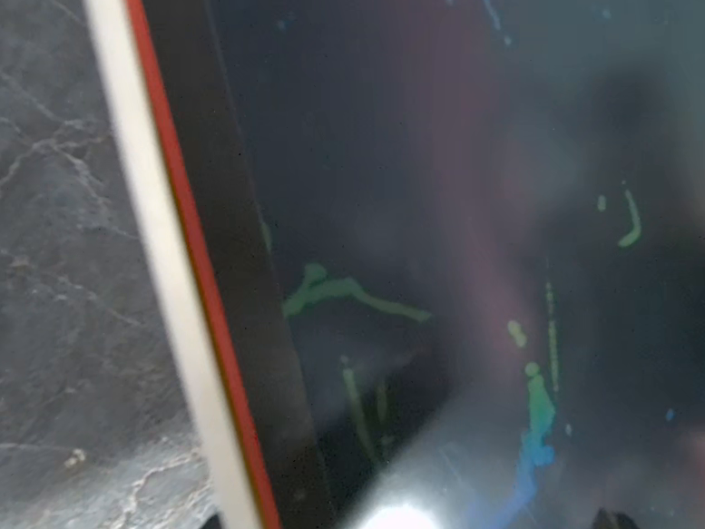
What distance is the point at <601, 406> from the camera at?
11 centimeters
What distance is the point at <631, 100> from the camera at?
11 centimeters
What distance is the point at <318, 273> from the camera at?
10 centimeters
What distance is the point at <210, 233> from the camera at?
9 centimeters
